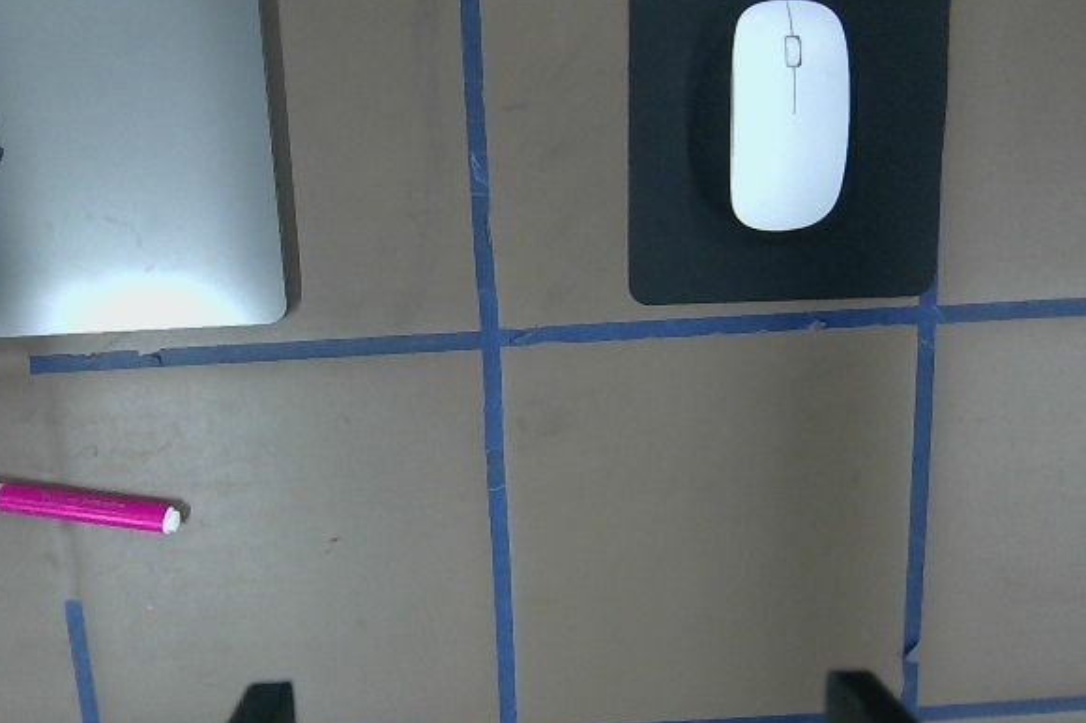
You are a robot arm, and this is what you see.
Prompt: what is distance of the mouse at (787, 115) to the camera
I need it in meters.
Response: 0.422 m.

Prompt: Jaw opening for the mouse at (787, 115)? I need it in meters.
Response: 0.058 m or so.

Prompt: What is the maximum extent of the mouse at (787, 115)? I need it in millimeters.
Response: Around 110 mm long.

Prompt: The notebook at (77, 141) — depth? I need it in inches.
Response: That's 17.2 in.

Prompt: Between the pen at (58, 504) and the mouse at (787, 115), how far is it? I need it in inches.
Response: Close to 16.8 in.

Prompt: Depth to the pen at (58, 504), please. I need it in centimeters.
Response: 46.7 cm, roughly.

